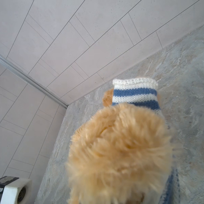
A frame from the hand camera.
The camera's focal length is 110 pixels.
The camera depth at pixel (37, 173) is 63.7 cm.
Pixel (47, 123) lies at roughly 78.1 cm from the camera.
From pixel (112, 26) to pixel (73, 122) it is 50.8 cm.
In the comparison between pixel (170, 69) and pixel (73, 88), the closer to the camera is pixel (170, 69).
Pixel (73, 88) lies at a distance from pixel (170, 69) of about 58.4 cm.
